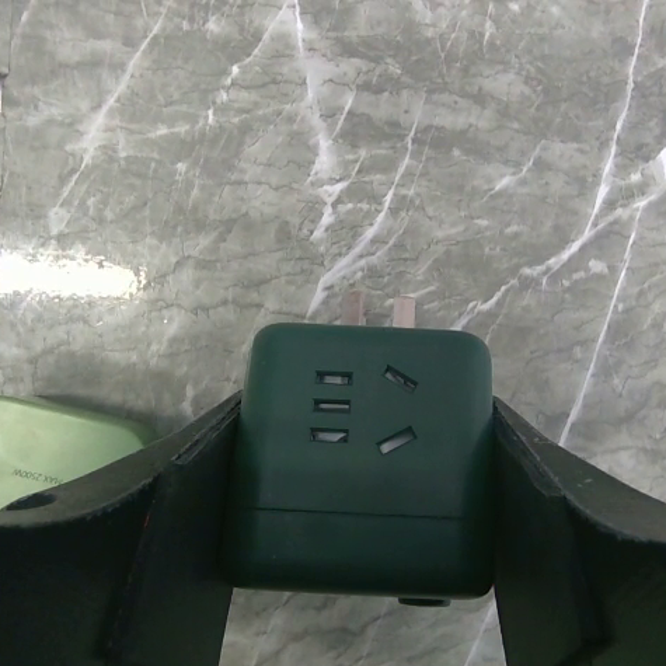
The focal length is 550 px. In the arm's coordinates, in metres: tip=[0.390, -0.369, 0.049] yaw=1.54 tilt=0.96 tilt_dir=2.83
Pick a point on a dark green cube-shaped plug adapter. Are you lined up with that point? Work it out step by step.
Dark green cube-shaped plug adapter: pixel (366, 421)
Going straight down, the gripper lands at: (370, 405)
Gap right in the image ≈ -0.011 m
Gap up in the image ≈ 0.000 m
Image right, in the arm's axes = (cos(yaw), sin(yaw)) = (cos(1.54), sin(1.54)) = (0.031, 1.000)
Image up, in the arm's axes = (-sin(yaw), cos(yaw)) = (-1.000, 0.031)
Move = gap right × image right + gap up × image up = -0.011 × (0.031, 1.000) + 0.000 × (-1.000, 0.031) = (0.000, -0.011) m
New position = tip + move = (0.390, -0.369) + (0.000, -0.011) = (0.390, -0.380) m
Length of the move = √(0.000² + (-0.011)²) = 0.011 m
Lined up (within 0.02 m)? 0.011 < 0.02, so yes
